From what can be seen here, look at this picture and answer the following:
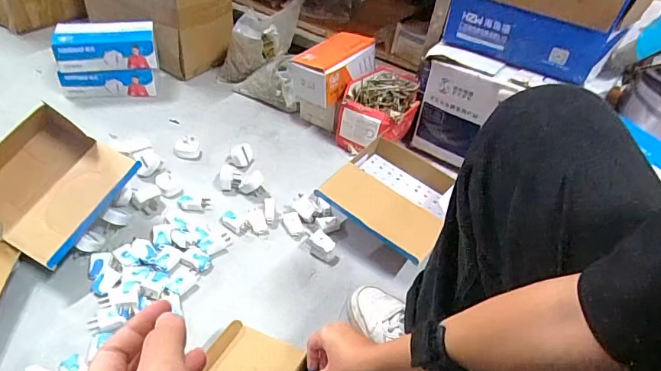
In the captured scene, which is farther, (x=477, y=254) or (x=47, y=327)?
(x=47, y=327)

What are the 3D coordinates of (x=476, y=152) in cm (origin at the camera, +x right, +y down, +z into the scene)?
(12.7, -2.9, 40.2)

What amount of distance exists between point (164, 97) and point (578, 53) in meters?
0.863

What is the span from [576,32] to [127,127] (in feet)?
2.936

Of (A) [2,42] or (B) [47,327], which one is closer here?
(B) [47,327]

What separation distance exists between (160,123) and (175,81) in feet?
0.553

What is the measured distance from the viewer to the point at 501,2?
0.776 m

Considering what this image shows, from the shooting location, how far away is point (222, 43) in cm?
118.3

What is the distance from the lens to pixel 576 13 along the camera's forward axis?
2.375ft

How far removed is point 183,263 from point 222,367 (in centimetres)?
21.2

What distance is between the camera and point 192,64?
1190 millimetres

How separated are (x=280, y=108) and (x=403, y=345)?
770 mm

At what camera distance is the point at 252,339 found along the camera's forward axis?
0.589 metres

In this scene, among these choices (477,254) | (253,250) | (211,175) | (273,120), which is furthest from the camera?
(273,120)

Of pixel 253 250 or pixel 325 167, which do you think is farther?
pixel 325 167

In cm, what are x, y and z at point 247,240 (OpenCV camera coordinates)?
(-14.9, 9.8, 77.9)

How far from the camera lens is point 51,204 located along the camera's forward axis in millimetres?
666

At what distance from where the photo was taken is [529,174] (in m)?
0.369

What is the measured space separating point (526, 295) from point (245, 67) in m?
0.927

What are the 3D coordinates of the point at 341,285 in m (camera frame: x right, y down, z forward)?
(0.018, 0.169, 0.738)

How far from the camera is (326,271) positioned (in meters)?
0.756

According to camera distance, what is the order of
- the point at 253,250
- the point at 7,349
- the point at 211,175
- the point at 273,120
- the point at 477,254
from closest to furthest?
1. the point at 477,254
2. the point at 7,349
3. the point at 253,250
4. the point at 211,175
5. the point at 273,120

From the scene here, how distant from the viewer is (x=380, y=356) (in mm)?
446
